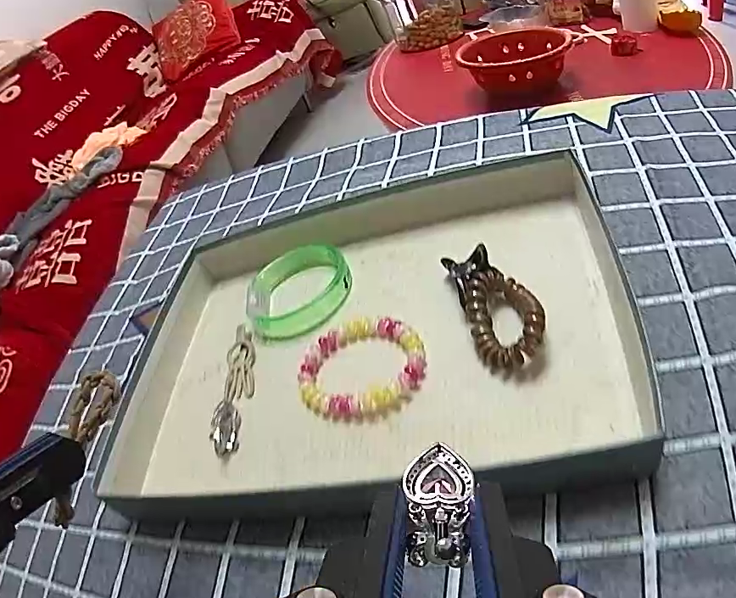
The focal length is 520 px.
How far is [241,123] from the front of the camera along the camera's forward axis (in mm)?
1602

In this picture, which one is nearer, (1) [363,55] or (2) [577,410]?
(2) [577,410]

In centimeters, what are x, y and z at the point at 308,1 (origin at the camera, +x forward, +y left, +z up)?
(214.4, 31.3, 139.2)

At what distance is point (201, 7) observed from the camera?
188.3cm

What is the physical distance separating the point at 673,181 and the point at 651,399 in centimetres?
19.7

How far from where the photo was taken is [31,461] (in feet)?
0.54

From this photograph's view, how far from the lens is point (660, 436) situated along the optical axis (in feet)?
0.52

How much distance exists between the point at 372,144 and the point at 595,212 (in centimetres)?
27.7

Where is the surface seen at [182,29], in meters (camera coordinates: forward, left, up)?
(1.924, 0.812, 1.164)

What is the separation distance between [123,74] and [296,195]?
1.87 m

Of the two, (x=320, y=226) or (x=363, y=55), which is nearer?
(x=320, y=226)

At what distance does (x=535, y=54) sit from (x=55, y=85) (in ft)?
5.60

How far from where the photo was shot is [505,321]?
0.878 ft

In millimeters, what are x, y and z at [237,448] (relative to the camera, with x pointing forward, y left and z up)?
(277, 74, -81)

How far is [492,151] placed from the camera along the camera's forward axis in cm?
40.3

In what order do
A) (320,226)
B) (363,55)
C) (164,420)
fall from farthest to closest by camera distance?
(363,55)
(320,226)
(164,420)

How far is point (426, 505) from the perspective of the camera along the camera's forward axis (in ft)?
0.38

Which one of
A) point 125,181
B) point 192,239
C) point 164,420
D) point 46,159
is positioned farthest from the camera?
point 46,159

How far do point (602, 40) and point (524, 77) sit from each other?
30.1 cm

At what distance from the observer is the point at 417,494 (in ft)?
0.39

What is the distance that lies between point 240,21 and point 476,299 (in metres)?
2.13

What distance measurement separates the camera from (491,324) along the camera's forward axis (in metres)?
0.26

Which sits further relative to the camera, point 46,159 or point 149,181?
point 46,159
